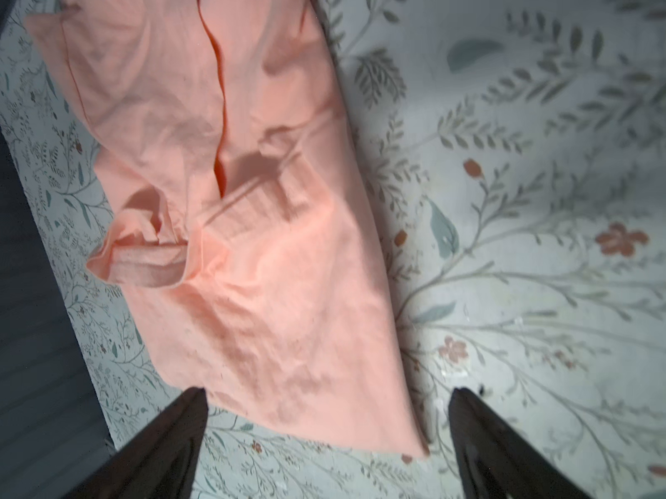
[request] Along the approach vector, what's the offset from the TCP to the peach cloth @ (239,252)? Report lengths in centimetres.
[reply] About 11.2 cm, forward only.
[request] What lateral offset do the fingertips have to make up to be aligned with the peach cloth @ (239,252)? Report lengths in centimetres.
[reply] It comes to 6.1 cm to the left.
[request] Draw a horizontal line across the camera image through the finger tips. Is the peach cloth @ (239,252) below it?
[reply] No.
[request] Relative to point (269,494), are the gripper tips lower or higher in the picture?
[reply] The gripper tips are higher in the picture.
